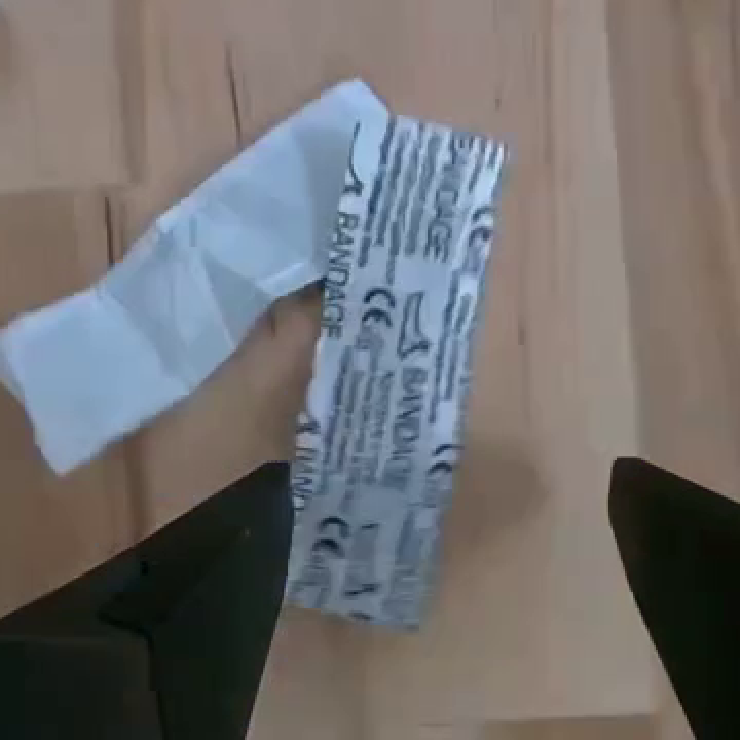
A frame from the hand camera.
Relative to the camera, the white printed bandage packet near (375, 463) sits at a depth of 12 centimetres.
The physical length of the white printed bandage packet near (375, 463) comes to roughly 9 centimetres.
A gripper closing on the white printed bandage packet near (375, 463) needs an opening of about 3 centimetres.
